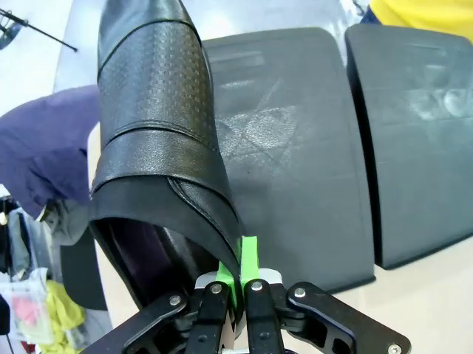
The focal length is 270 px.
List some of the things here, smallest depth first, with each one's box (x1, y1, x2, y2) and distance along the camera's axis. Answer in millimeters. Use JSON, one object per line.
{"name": "dark gray plastic panel", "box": [204, 29, 374, 290], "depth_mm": 222}
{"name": "dark gray plastic panel", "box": [346, 25, 473, 268], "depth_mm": 222}
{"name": "purple cloth", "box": [0, 86, 100, 218], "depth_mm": 543}
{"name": "gray cloth", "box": [44, 200, 88, 246], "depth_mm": 794}
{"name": "clear plastic bag", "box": [0, 271, 54, 344], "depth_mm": 948}
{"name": "yellow cloth", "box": [40, 280, 85, 354], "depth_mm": 998}
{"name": "gray cloth", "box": [7, 209, 31, 275], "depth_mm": 1021}
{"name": "clear plastic bag", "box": [65, 327, 92, 350], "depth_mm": 1029}

